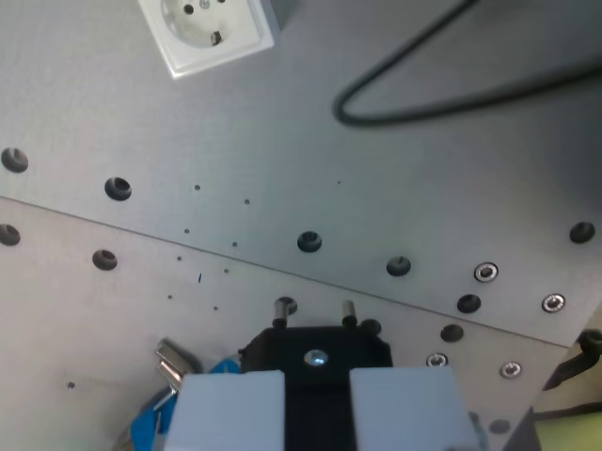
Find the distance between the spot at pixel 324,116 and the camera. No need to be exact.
0.37 m

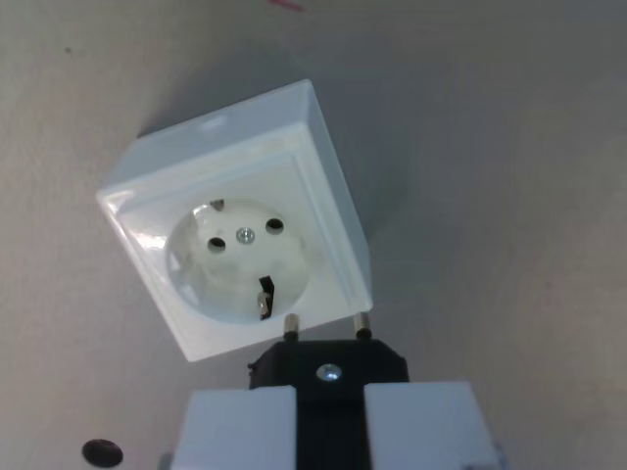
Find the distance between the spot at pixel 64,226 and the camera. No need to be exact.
0.21 m

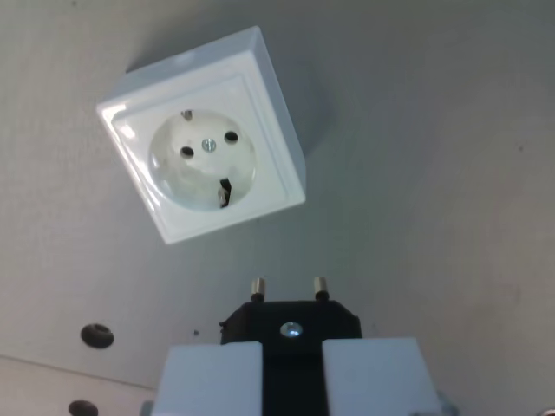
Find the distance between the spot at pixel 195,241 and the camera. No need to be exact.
0.27 m

